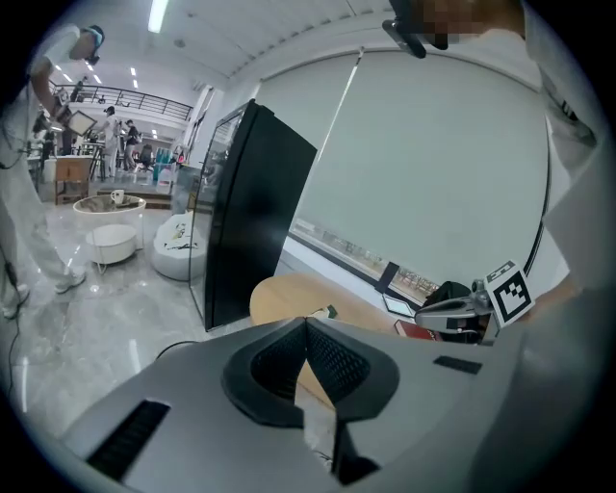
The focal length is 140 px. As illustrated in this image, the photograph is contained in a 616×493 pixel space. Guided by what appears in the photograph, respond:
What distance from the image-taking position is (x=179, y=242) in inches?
39.03

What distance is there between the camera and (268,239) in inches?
26.72

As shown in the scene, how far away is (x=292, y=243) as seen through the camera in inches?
51.92

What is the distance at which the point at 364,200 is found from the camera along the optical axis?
0.93m

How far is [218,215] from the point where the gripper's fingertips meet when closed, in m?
0.49

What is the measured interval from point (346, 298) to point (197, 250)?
0.73 metres

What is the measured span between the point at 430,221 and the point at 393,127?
69.9 cm

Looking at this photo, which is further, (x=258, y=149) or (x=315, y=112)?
(x=315, y=112)

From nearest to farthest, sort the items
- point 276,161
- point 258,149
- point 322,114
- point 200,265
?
point 258,149 → point 276,161 → point 200,265 → point 322,114

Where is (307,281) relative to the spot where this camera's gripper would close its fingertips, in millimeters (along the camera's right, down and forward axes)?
(1, 107, 541)

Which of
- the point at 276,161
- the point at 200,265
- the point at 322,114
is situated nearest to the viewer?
the point at 276,161

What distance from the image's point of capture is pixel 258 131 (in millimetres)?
408

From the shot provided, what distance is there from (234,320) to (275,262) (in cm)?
42.8

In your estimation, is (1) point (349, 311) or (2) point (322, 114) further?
(2) point (322, 114)

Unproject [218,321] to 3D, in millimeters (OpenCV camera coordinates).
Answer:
(-466, 400, 661)

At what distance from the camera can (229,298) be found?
65.7 cm

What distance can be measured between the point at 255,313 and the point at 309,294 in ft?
0.79

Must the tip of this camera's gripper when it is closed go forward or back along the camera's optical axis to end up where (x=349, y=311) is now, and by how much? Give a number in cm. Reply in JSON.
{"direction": "forward", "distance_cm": 42.8}

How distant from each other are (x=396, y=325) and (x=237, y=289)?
0.75 meters

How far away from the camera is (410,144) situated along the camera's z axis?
2.360ft

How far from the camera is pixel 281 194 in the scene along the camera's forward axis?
617mm

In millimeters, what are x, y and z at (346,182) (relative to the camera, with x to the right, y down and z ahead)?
(295, -466, 993)

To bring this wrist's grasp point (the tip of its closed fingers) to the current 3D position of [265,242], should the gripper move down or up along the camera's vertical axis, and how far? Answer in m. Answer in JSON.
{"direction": "up", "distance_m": 0.073}

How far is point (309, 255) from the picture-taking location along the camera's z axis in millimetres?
1166

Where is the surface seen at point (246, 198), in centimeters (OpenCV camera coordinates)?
(-21.7, -17.7, 50.7)

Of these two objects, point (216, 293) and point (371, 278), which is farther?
point (371, 278)

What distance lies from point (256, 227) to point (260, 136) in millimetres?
354
